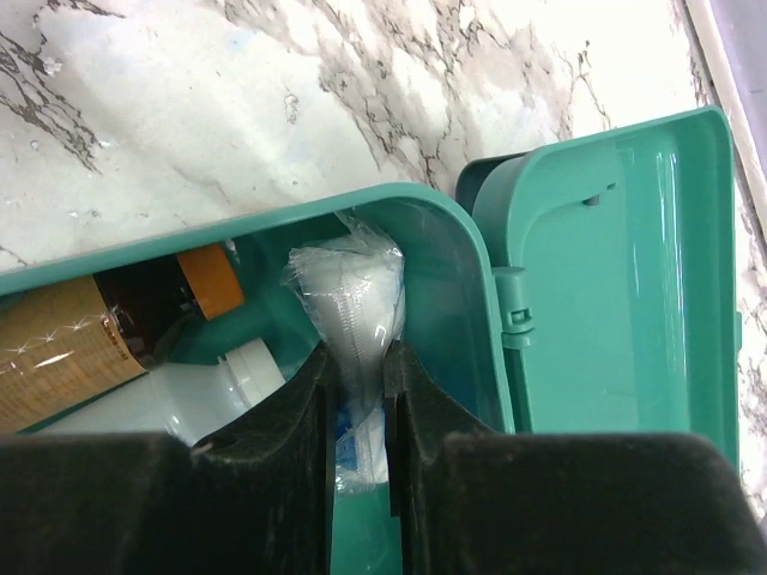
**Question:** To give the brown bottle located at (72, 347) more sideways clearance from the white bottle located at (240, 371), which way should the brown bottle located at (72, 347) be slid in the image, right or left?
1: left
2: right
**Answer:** 1

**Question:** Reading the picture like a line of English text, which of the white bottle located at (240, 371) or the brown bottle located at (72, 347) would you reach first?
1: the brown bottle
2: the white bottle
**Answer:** 1

